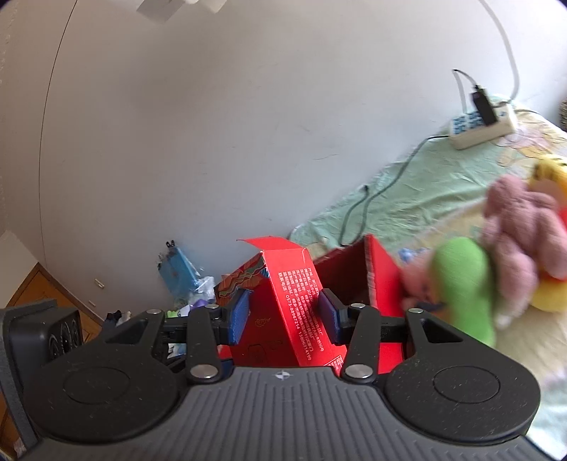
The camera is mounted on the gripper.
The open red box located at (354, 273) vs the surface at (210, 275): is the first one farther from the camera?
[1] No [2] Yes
[1] No
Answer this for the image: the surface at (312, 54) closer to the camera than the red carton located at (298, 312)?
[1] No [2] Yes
[1] No
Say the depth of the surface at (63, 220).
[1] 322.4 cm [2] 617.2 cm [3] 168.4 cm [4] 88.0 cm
[4] 88.0 cm
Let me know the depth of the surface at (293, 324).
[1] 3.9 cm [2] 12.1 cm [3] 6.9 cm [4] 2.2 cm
[2] 12.1 cm
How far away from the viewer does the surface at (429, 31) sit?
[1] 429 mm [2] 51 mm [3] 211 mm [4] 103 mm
[1] 429 mm
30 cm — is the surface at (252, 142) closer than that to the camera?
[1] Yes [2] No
[2] No
